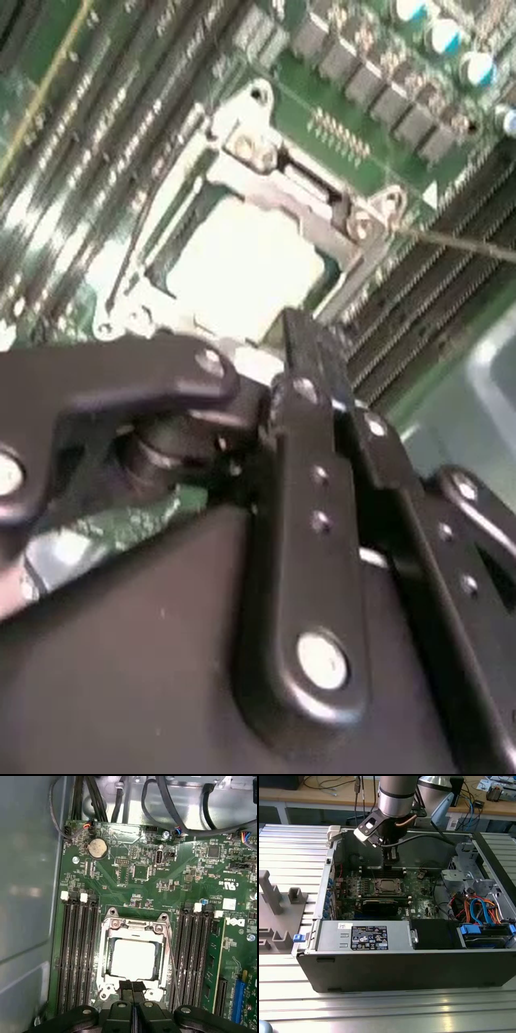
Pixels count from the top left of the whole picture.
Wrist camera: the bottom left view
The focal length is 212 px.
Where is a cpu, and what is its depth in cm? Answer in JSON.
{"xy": [134, 957], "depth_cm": 22.3}
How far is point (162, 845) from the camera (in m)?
0.21
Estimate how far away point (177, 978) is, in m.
0.23
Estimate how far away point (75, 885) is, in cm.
23.4
